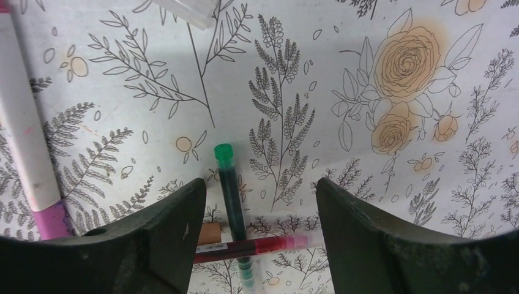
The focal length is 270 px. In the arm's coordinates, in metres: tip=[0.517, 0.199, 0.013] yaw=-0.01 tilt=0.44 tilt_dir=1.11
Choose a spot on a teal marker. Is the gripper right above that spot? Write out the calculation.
Teal marker: at (224, 154)
Going straight down, the gripper lands at: (257, 174)
Error right in the picture ≈ -0.018 m
Error up in the picture ≈ 0.020 m
Picture right, in the arm's axes = (cos(yaw), sin(yaw)) = (cos(-0.01), sin(-0.01)) = (1.000, -0.010)
Picture up, in the arm's axes = (-sin(yaw), cos(yaw)) = (0.010, 1.000)
Move = error right · picture right + error up · picture up = -0.018 · (1.000, -0.010) + 0.020 · (0.010, 1.000) = (-0.018, 0.020) m
New position = tip + move = (0.517, 0.199) + (-0.018, 0.020) = (0.499, 0.219) m
Distance to move = √((-0.018)² + 0.020²) = 0.027 m
Lined up (within 0.02 m)? 0.027 ≥ 0.02, so no
